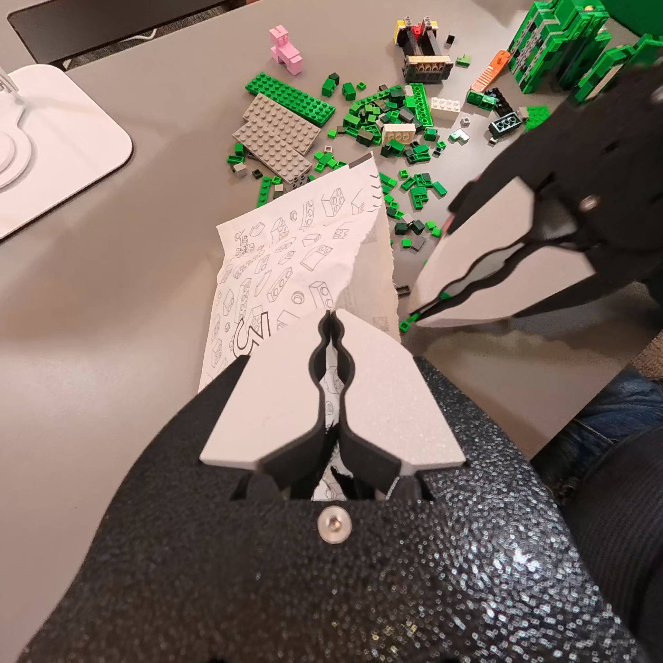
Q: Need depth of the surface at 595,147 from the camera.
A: 12.5 centimetres
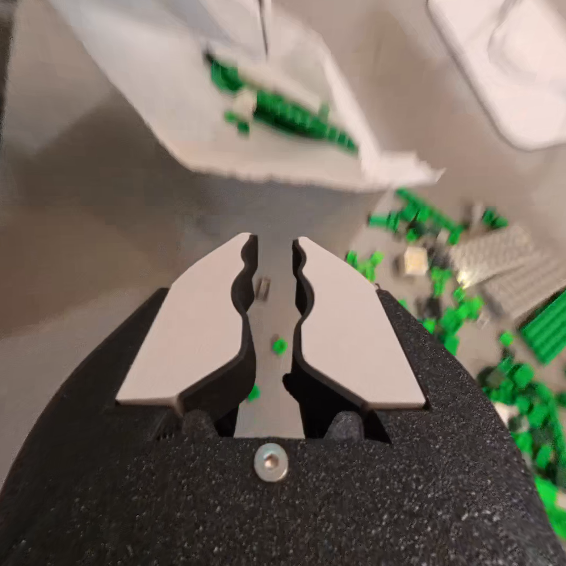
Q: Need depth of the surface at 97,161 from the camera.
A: 20.1 centimetres
